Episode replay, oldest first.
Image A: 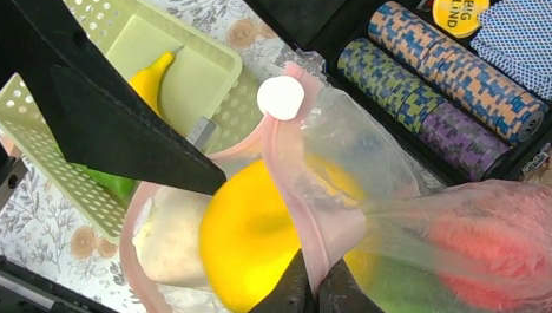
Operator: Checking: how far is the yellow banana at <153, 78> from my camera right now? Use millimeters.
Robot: 614 mm.
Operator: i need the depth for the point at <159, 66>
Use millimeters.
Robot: 620 mm.
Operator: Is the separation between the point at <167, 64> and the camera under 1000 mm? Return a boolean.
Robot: True
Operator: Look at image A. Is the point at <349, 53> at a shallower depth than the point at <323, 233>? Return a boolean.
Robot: False
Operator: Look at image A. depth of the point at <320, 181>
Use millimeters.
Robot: 169 mm.
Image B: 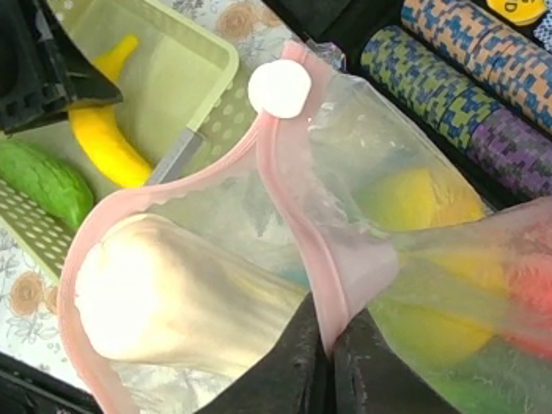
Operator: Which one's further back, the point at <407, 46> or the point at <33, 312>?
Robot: The point at <33, 312>.
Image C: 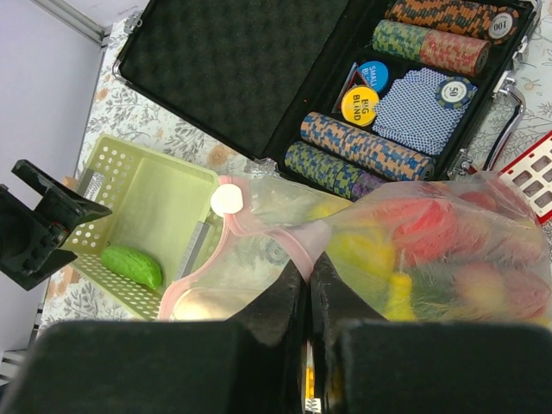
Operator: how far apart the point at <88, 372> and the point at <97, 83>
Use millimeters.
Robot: 955 mm.
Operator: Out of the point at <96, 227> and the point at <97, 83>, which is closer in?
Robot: The point at <96, 227>.
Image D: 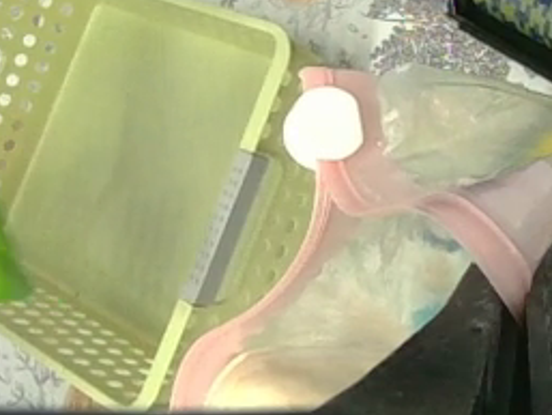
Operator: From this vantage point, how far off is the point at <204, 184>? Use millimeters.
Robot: 612 mm.
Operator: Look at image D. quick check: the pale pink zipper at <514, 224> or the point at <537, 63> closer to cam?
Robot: The pale pink zipper at <514, 224>.
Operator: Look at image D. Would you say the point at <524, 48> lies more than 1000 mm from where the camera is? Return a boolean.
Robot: False
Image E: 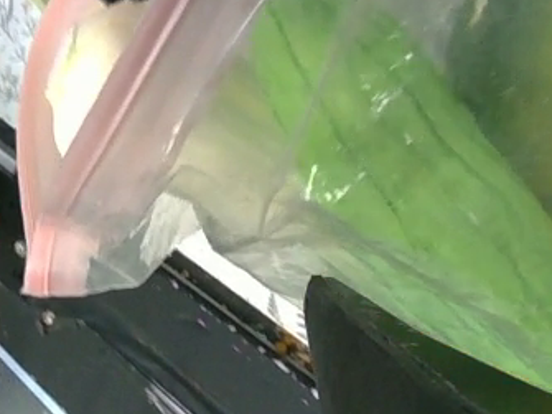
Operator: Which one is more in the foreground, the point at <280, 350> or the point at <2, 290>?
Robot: The point at <280, 350>.
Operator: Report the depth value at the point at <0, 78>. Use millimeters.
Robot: 559 mm.
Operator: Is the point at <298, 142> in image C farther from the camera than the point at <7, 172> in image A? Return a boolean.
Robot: True
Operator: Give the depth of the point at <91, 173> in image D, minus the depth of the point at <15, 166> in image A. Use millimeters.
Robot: 463 mm.
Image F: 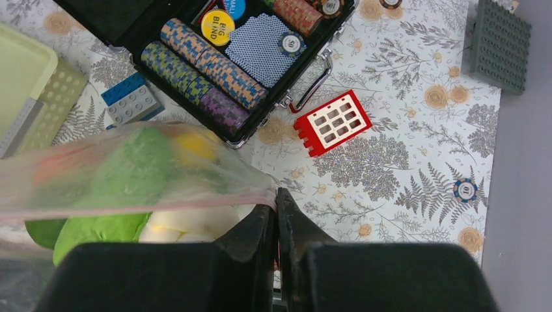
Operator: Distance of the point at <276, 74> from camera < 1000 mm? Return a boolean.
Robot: True
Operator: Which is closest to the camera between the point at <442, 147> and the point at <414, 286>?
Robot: The point at <414, 286>.
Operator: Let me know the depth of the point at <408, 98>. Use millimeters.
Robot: 460 mm.
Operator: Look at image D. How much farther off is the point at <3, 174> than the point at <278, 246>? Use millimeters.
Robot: 195 mm.
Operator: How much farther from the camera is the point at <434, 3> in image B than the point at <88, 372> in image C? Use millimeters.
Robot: 422 mm.
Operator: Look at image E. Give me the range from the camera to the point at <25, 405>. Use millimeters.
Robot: 488 mm.
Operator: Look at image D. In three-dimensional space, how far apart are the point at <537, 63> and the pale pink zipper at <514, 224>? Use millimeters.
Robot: 328 mm.
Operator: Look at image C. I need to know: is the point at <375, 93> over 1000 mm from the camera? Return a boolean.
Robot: False
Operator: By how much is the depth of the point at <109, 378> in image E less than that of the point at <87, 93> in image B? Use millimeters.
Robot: 94 mm.
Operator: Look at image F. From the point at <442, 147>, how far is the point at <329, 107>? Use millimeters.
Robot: 206 mm.
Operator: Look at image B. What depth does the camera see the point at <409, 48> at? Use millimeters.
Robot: 457 mm.
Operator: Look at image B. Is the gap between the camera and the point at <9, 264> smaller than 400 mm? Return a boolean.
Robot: False
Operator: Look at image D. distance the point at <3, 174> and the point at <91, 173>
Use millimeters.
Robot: 73 mm.
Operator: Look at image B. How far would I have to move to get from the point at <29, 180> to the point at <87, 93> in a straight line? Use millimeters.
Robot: 101 mm.
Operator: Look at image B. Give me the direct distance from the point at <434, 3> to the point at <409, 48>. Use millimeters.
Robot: 34 mm.
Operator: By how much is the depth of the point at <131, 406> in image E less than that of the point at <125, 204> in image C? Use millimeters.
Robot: 245 mm.
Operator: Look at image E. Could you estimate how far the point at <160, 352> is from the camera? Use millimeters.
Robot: 446 mm.
